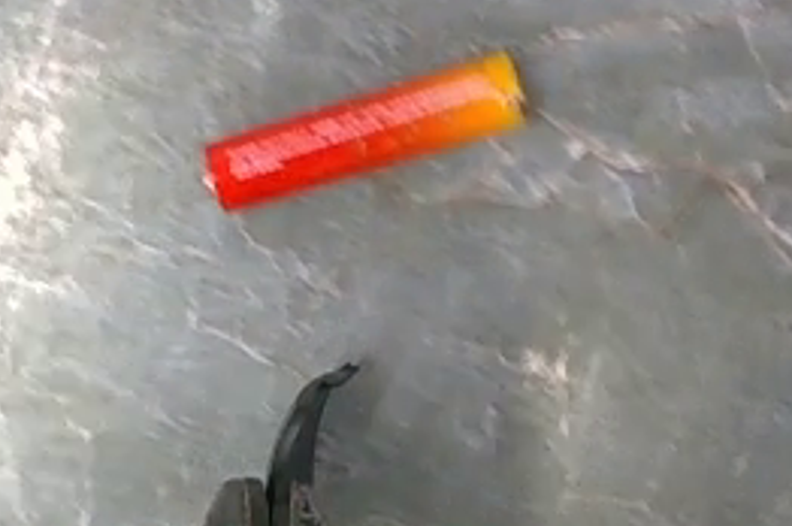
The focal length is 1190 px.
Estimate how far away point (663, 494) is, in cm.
16.9
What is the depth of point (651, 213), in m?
0.16
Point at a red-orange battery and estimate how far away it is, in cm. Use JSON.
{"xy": [476, 101], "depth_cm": 15.3}
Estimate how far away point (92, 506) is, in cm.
17.8
